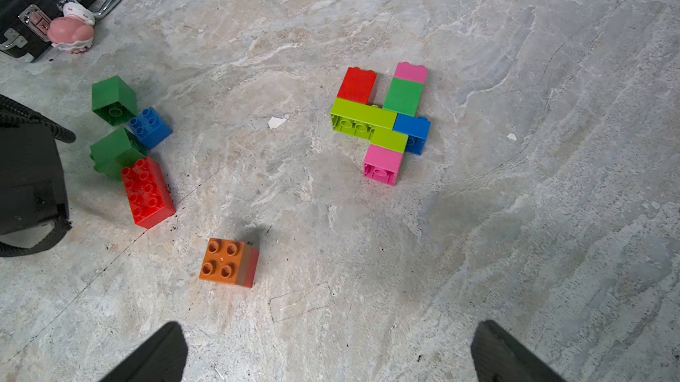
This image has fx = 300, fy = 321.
Operator: In this picture, how far from the camera is the small blue brick at <151, 127> (centimeters)?
Robot: 33.0
Operator: Is the separation between the red brick at <146, 191> and the tool tip below 10cm?
Robot: nope
Operator: Sideways move to line up with the small blue brick at <151, 127>, please. (in centimeters)
Robot: 19.4 left
